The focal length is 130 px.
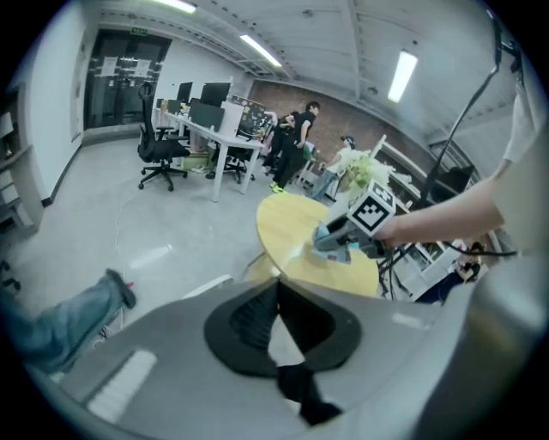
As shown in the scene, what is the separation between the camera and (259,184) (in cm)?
231.3

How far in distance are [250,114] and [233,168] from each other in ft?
3.823

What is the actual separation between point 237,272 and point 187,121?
184.8cm

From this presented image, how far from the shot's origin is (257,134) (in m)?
1.283

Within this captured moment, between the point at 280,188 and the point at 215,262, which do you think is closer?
the point at 215,262

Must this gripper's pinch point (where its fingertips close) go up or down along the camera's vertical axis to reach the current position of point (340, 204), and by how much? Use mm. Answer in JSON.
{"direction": "up", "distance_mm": 91}

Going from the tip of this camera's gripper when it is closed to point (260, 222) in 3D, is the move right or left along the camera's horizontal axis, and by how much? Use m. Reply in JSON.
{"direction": "left", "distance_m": 0.054}

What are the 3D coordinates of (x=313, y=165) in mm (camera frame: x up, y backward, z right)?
(1312, -3244, 1044)

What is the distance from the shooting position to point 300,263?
35.3cm

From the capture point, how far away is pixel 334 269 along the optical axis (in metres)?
0.378

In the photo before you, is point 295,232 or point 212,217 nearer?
point 295,232

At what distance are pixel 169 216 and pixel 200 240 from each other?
406mm

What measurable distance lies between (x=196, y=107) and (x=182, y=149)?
0.532 metres

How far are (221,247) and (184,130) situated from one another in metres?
1.767

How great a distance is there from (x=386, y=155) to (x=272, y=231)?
3568 millimetres

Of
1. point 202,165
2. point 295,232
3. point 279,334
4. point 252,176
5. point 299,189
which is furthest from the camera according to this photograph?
point 299,189

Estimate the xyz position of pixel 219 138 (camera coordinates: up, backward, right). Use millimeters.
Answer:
(715, -1065, -518)

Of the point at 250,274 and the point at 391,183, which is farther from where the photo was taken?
the point at 391,183

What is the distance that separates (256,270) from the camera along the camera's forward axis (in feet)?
2.484

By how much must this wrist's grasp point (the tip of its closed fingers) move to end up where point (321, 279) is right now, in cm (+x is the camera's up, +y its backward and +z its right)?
(-12.9, -21.9, 12.4)

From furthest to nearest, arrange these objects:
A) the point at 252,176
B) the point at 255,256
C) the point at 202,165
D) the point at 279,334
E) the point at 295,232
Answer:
the point at 252,176, the point at 202,165, the point at 255,256, the point at 279,334, the point at 295,232

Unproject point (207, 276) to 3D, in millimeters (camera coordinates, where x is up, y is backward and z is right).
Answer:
(-445, -825, -484)

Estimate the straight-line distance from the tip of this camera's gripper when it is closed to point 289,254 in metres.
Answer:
0.265

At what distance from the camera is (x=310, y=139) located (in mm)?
3162

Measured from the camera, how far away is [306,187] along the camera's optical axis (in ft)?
10.752

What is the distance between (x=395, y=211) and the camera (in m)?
0.179

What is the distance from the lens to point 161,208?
1050 millimetres
